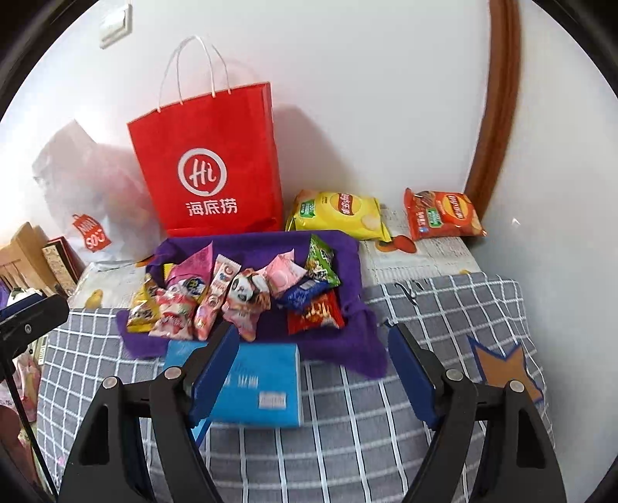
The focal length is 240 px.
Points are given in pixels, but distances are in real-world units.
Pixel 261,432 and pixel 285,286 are 187 millimetres apart.
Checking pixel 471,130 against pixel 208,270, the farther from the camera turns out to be pixel 471,130.
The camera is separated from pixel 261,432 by 214 millimetres.
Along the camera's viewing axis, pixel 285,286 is 309 millimetres out.
